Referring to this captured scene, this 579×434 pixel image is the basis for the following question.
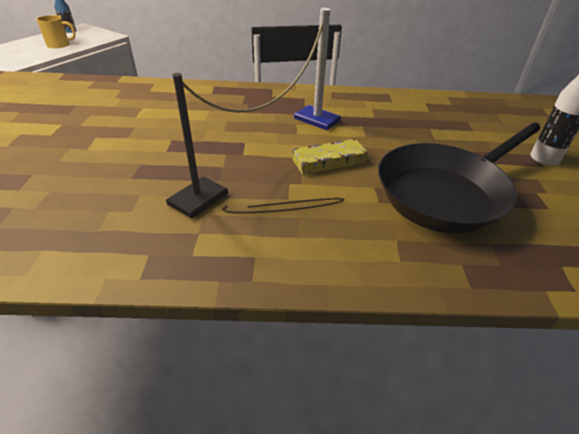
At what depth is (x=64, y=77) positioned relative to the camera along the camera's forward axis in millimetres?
1077

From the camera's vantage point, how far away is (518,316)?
52.3 cm

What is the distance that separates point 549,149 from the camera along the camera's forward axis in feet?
2.593

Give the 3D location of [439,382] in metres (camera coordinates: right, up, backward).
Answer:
(0.548, -0.603, -1.405)

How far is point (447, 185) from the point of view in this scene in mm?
738

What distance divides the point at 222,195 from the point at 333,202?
0.642 ft

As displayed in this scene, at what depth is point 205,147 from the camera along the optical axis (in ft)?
2.712

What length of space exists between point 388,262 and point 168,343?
118.0 cm

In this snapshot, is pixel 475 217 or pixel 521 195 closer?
pixel 475 217

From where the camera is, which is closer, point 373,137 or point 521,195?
point 521,195

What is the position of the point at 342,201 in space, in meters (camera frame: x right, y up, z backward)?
(0.096, 0.029, -0.699)

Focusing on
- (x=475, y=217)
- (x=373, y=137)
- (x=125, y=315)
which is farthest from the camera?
(x=373, y=137)

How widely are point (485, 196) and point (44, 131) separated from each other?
913mm

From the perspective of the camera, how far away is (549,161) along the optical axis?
80.3 cm

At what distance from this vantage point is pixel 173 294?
0.542m

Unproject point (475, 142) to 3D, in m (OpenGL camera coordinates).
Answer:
(0.421, 0.169, -0.872)

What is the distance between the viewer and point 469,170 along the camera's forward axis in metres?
0.755

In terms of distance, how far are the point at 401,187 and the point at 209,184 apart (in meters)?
0.353

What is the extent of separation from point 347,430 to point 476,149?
98.1 centimetres

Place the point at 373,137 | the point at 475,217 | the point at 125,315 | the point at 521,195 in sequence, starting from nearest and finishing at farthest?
the point at 125,315, the point at 475,217, the point at 521,195, the point at 373,137

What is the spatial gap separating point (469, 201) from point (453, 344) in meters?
1.028

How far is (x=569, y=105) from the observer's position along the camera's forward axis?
729mm

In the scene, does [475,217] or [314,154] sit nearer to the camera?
[475,217]
